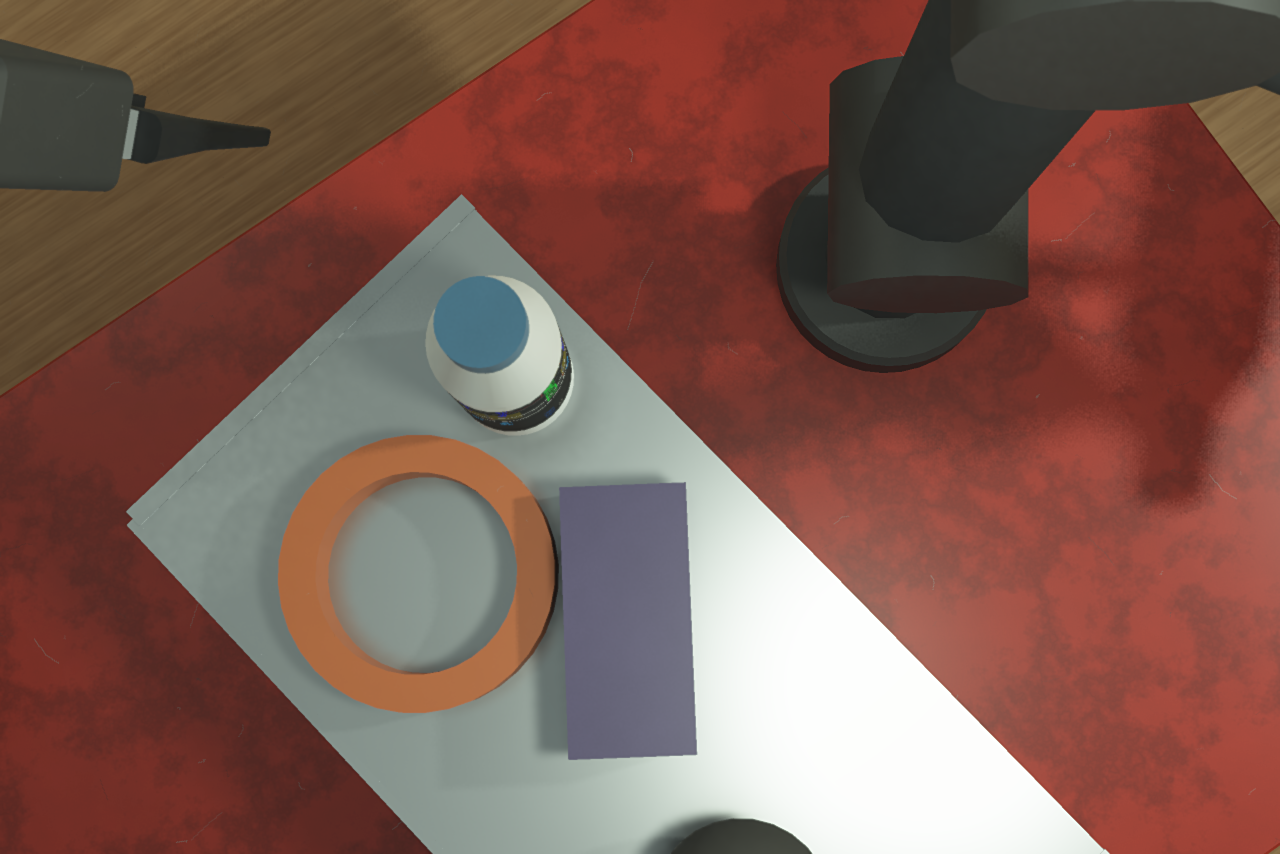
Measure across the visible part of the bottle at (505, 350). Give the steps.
Actual span ≈ 4.4 cm
Edge pixels: (455, 398), (549, 308)
Apparent span = √((549 − 455)² + (398 − 308)²) = 130 px
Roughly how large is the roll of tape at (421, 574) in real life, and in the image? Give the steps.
Actual span ≈ 10.5 cm
Edge pixels: (278, 574), (558, 574)
Apparent span = 558 − 278 = 280 px
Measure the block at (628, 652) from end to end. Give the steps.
Actual span ≈ 9.9 cm
Edge pixels: (622, 485), (632, 757)
Apparent span = √((632 − 622)² + (757 − 485)²) = 272 px
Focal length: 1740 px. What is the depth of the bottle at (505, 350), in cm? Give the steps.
Distance = focal length × actual span ÷ apparent span = 1740 × 4.4 ÷ 130 = 58.9 cm
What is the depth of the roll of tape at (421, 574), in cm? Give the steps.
Distance = focal length × actual span ÷ apparent span = 1740 × 10.5 ÷ 280 = 65.2 cm
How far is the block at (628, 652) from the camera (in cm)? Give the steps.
Distance = focal length × actual span ÷ apparent span = 1740 × 9.9 ÷ 272 = 63.3 cm
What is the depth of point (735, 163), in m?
1.014
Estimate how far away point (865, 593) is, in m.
0.984
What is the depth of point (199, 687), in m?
0.986
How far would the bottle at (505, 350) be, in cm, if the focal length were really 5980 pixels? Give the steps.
Distance = focal length × actual span ÷ apparent span = 5980 × 4.4 ÷ 130 = 202.4 cm
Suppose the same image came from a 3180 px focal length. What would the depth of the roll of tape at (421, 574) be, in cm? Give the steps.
Distance = focal length × actual span ÷ apparent span = 3180 × 10.5 ÷ 280 = 119.2 cm
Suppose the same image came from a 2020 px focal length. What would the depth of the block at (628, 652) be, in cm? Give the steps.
Distance = focal length × actual span ÷ apparent span = 2020 × 9.9 ÷ 272 = 73.5 cm
